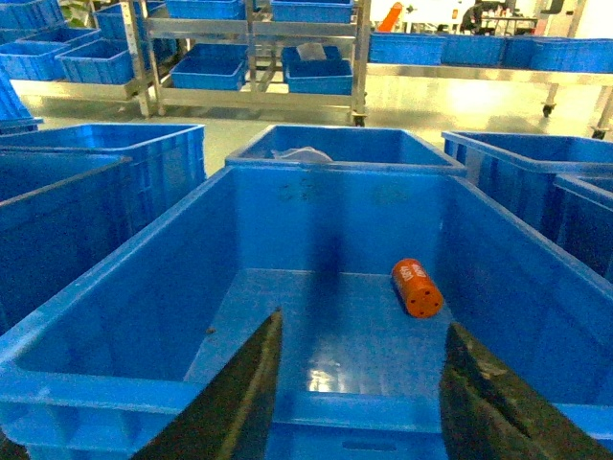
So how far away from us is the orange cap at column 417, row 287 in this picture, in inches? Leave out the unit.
18.0

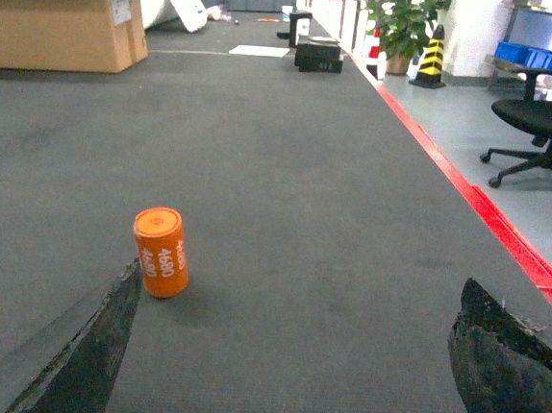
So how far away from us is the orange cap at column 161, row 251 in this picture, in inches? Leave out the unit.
13.9

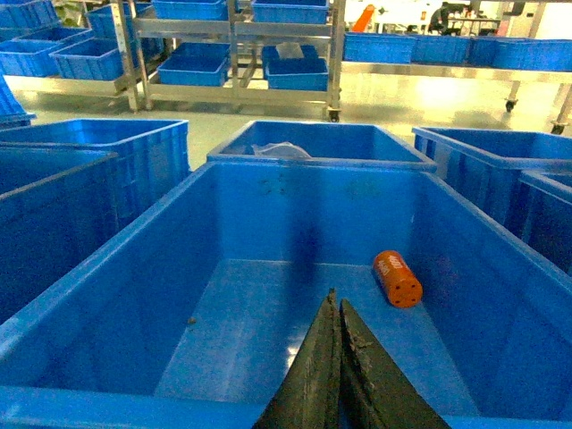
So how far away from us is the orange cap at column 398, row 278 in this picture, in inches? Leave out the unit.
17.7

